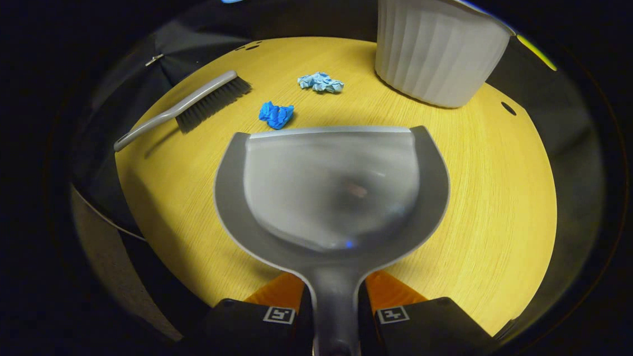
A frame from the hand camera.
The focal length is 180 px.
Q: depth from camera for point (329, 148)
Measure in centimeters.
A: Its depth is about 18 cm.
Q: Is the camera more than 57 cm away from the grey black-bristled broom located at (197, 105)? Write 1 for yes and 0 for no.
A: 0
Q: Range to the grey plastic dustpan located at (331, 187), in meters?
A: 0.17 m.
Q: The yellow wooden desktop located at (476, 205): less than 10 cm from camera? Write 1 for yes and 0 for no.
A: 0
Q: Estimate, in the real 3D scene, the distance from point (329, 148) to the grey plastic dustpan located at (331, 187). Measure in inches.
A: Approximately 2 in.
